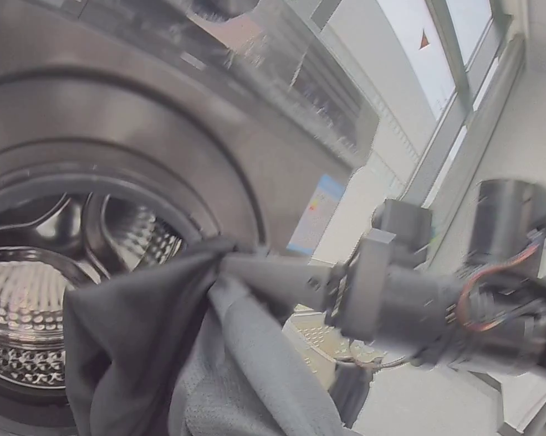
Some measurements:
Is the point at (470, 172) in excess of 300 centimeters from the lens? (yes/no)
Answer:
no
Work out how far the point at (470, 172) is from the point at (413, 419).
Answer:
196.4 centimeters
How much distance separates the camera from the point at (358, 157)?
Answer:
40.8 centimeters
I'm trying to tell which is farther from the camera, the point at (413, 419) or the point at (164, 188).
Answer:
the point at (413, 419)
